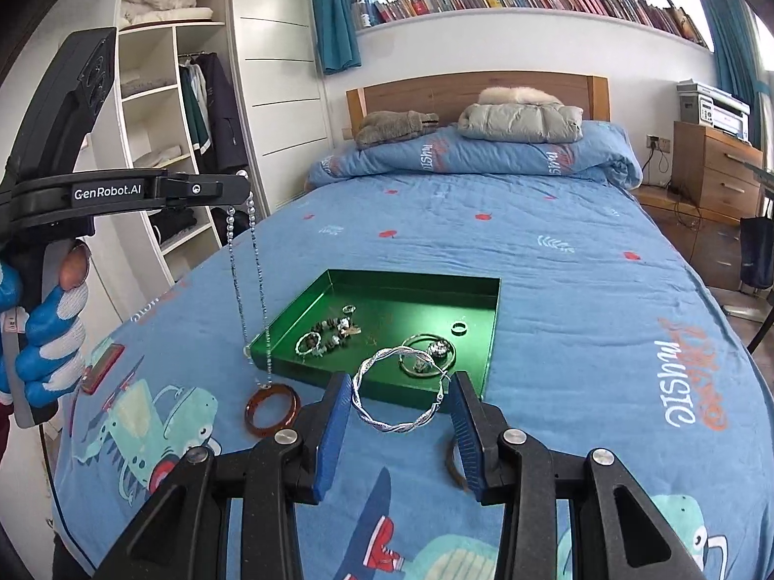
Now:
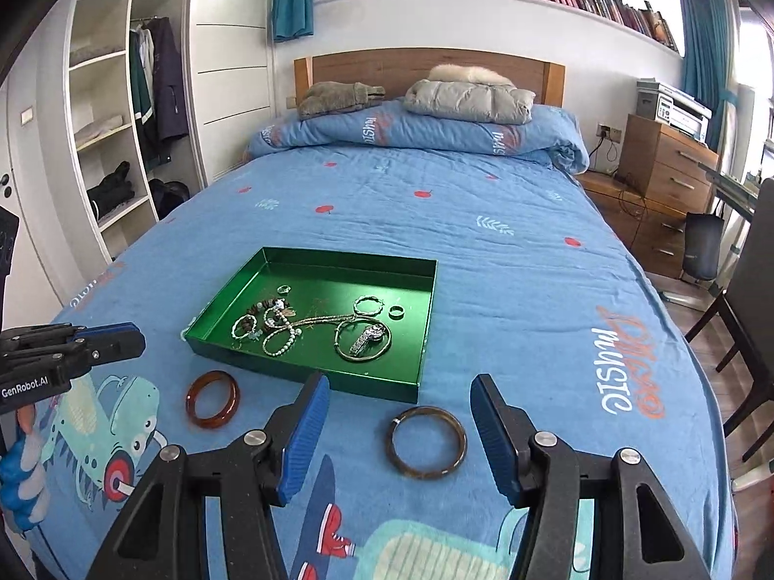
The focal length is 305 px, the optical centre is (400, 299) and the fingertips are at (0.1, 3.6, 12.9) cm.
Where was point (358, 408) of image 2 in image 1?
[420, 422]
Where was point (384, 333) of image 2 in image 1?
[448, 350]
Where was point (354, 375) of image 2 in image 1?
[418, 389]
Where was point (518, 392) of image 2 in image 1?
[584, 406]
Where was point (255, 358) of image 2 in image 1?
[317, 373]
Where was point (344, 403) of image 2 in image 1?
[406, 416]
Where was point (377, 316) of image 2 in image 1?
[441, 333]
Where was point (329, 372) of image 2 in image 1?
[392, 385]
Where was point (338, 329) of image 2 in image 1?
[402, 346]
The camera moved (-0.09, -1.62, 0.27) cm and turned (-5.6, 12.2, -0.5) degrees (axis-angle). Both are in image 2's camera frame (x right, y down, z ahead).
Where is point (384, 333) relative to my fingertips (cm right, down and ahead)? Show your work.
Match in image 1: (448, 350)
Lens distortion: too large to triangulate
Estimated depth ≈ 36.3 cm
Right of the camera = (x - centre x) · depth / focal length = (384 - 400) · 36.3 / 305 = -1.9 cm
Down from the camera = (y - centre y) · depth / focal length = (333 - 299) · 36.3 / 305 = 4.0 cm
Offset = (right, down, depth) - fingertips = (-1.9, 4.0, 36.3) - (0.1, 3.6, 12.9) = (-2.0, 0.4, 23.4) cm
If I closed now, would that point be between the fingertips? no
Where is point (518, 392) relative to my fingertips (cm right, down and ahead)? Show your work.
Match in image 1: (584, 406)
Lens distortion: too large to triangulate
Estimated depth ≈ 30.4 cm
Right of the camera ≈ 13.0 cm
Down from the camera ≈ 10.2 cm
Offset = (right, down, depth) - fingertips = (13.0, 10.2, 30.4) - (0.1, 3.6, 12.9) = (12.9, 6.6, 17.5) cm
If I closed now, would that point be between the fingertips? no
